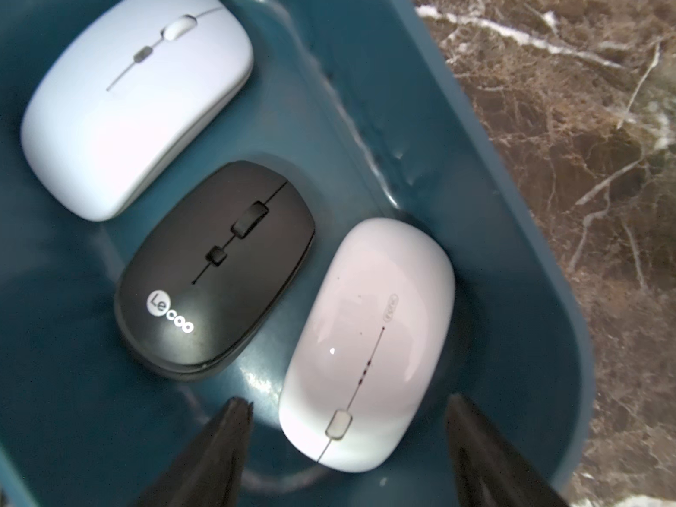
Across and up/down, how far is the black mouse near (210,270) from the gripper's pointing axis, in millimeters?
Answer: Shift 55 mm left and 28 mm up.
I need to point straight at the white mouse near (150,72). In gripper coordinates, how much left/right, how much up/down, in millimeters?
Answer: It's 82 mm left and 95 mm up.
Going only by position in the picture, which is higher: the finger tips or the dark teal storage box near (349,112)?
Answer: In the picture, the dark teal storage box near (349,112) appears higher than the finger tips.
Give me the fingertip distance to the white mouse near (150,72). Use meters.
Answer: I'd put it at 0.147 m.
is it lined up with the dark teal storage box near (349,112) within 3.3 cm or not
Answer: No.
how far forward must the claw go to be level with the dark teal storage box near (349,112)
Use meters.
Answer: I'd say 0.101 m.
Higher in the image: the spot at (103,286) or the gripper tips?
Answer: In the image, the spot at (103,286) appears higher than the gripper tips.
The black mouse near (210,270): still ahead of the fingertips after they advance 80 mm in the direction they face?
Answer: No.
